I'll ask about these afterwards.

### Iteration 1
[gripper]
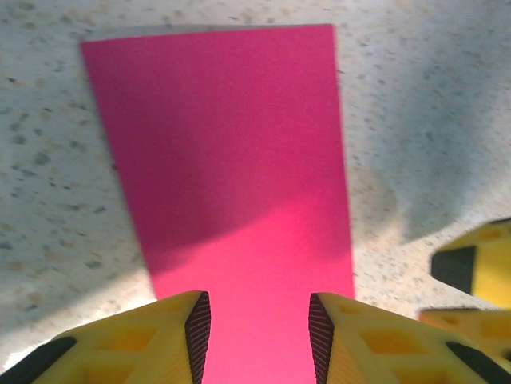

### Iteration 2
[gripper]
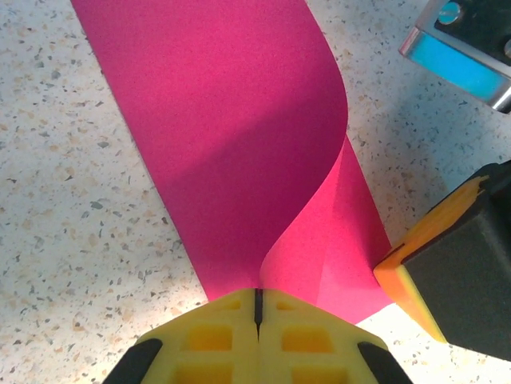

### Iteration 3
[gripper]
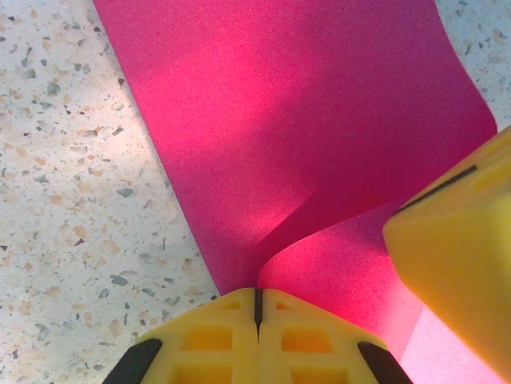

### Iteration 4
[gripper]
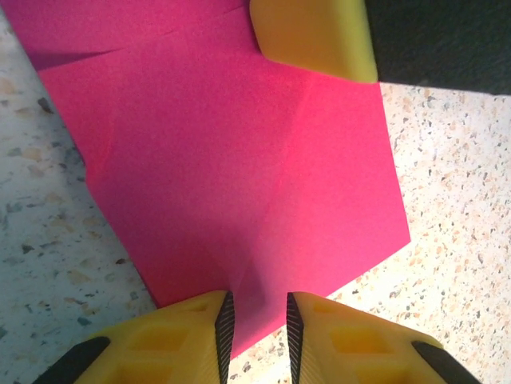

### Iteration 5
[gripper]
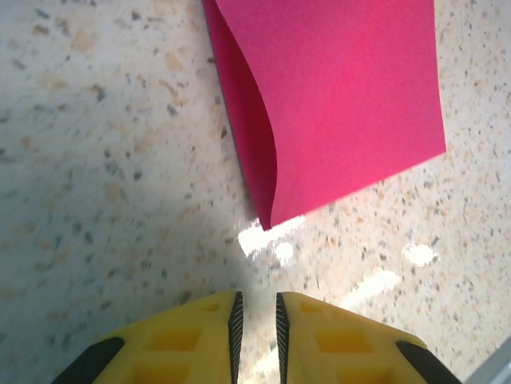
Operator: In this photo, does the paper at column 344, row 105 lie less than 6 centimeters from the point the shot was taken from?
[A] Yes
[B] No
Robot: [B] No
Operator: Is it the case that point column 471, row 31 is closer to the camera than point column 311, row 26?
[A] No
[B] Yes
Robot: [A] No
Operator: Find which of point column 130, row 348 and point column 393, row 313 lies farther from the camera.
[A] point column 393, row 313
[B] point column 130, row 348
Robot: [A] point column 393, row 313
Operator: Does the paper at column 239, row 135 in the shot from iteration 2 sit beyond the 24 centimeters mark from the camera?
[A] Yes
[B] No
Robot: [B] No
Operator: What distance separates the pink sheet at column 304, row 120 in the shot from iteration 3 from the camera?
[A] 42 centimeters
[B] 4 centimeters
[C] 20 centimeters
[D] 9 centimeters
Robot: [D] 9 centimeters
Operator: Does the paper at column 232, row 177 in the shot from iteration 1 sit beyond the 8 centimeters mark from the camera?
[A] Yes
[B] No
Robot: [A] Yes
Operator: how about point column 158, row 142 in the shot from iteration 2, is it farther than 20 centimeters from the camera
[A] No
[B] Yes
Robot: [A] No
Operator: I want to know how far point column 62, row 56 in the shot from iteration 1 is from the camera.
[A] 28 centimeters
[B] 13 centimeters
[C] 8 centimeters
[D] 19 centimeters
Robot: [C] 8 centimeters
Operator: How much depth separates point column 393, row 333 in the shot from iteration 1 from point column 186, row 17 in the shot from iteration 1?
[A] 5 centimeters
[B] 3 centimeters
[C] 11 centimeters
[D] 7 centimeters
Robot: [B] 3 centimeters
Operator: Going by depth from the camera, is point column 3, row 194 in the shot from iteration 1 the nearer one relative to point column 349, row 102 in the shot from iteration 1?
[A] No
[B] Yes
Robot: [B] Yes
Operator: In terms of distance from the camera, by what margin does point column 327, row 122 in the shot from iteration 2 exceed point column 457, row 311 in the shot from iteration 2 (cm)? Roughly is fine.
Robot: 4 centimeters
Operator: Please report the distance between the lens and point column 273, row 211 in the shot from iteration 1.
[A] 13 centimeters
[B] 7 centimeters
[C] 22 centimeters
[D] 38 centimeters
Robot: [A] 13 centimeters
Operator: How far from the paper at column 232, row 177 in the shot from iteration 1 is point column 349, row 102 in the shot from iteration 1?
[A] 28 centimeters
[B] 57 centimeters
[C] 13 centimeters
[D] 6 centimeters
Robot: [D] 6 centimeters
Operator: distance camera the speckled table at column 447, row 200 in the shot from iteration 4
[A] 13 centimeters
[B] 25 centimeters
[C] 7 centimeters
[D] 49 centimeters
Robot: [A] 13 centimeters
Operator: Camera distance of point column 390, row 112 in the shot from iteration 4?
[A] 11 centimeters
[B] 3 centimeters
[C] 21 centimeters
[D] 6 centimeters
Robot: [A] 11 centimeters
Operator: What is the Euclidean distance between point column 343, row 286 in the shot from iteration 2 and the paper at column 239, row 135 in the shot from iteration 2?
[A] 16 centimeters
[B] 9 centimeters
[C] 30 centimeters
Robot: [B] 9 centimeters
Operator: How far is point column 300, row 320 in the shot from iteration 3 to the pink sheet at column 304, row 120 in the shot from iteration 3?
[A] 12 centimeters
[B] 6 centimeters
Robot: [B] 6 centimeters
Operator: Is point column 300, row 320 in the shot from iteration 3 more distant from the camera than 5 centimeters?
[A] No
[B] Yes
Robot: [B] Yes
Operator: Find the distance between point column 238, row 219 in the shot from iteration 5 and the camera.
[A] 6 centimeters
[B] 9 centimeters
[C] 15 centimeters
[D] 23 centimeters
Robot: [B] 9 centimeters
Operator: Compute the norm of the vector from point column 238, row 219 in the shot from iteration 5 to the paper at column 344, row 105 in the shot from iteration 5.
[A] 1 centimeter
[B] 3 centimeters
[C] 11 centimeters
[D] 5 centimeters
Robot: [D] 5 centimeters
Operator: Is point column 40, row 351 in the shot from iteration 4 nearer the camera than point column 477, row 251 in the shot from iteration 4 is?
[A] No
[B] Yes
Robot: [B] Yes
